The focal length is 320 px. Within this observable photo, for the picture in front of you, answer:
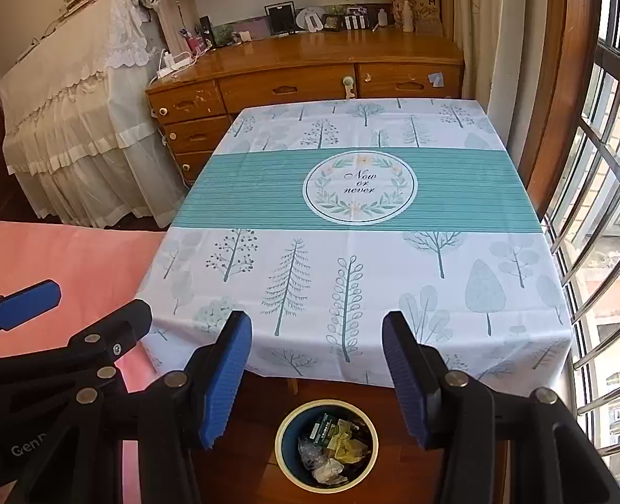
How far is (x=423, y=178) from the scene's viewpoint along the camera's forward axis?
52.9 cm

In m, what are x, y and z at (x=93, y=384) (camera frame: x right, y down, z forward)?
(-0.069, 0.044, 0.079)

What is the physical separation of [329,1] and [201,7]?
2.068 feet

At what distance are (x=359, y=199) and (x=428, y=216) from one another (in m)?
0.119

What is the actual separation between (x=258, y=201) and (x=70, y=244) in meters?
0.722

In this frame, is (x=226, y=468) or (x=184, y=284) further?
(x=226, y=468)

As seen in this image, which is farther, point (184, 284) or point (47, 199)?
point (47, 199)

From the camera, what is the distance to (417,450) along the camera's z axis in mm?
768

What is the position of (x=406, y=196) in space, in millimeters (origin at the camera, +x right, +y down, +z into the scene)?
(160, -91, 507)

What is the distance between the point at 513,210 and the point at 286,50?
3.159ft

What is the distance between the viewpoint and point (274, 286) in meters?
0.444

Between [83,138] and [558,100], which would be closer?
[558,100]

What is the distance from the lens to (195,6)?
1.131 metres

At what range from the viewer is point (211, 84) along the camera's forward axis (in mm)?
985

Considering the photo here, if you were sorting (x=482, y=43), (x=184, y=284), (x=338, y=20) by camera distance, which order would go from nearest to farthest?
1. (x=184, y=284)
2. (x=482, y=43)
3. (x=338, y=20)

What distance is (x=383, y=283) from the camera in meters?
0.415

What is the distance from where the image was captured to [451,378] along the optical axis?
79 millimetres

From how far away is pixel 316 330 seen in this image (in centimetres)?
38.8

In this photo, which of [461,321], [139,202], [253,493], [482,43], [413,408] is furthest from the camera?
[139,202]

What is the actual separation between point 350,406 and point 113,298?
1.994 feet

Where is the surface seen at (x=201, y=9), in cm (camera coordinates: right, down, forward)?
(-54.1, -116.3, 114.1)

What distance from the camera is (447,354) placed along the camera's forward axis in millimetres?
357

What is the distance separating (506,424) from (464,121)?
73.1 cm
